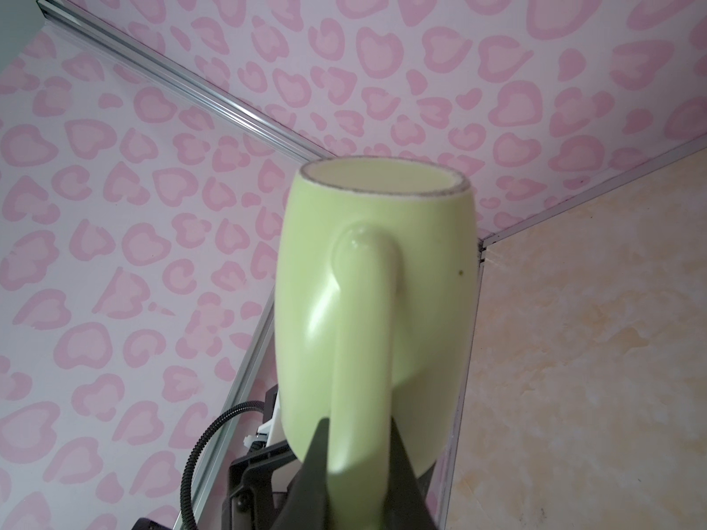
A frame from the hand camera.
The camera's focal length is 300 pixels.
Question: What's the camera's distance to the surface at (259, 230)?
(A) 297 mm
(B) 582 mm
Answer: B

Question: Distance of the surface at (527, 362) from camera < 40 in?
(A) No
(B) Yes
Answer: B

